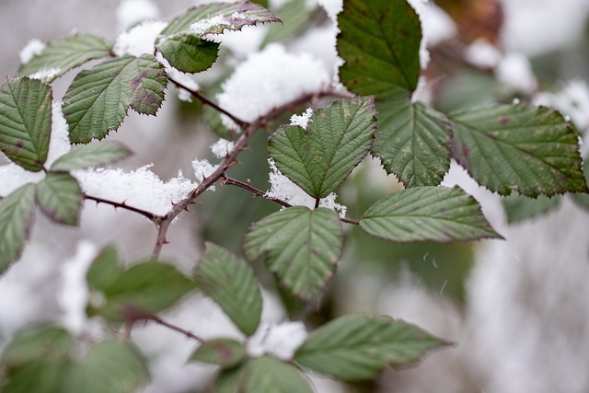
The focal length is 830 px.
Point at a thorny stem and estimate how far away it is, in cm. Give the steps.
Location: (227, 163)
Edge pixels: (152, 251), (330, 91)
Size in pixels = √((330 - 152)² + (251 - 91)²) = 239 px
Actual size ≈ 9.9 cm
Depth = focal length × actual size / size in pixels = 830 × 9.9 / 239 = 34.4 cm
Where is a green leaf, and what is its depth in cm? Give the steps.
Location: (363, 346)
Edge pixels: (294, 353), (445, 342)
Size in pixels = √((445 - 294)² + (353 - 342)²) = 151 px
Actual size ≈ 5.2 cm
Depth = focal length × actual size / size in pixels = 830 × 5.2 / 151 = 28.6 cm
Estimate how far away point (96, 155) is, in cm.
30.1
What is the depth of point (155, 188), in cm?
33.6
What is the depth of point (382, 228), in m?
0.307
